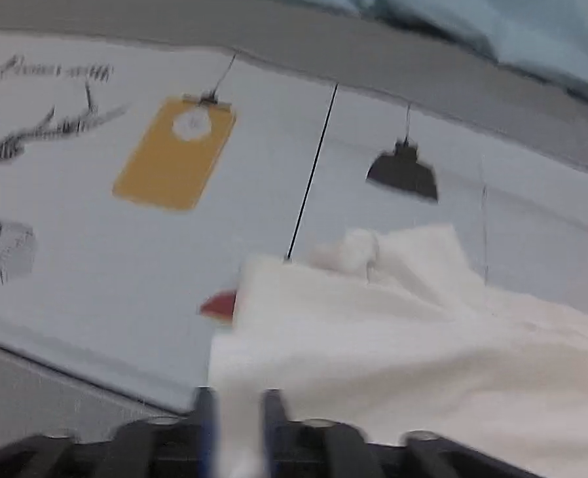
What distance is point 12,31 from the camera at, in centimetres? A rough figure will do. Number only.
44
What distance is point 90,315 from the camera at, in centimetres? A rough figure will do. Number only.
25
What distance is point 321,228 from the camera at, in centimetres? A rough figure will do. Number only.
32
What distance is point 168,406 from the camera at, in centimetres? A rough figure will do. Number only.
23
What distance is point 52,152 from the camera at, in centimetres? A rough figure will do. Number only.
33
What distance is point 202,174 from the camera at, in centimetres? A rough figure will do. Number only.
33
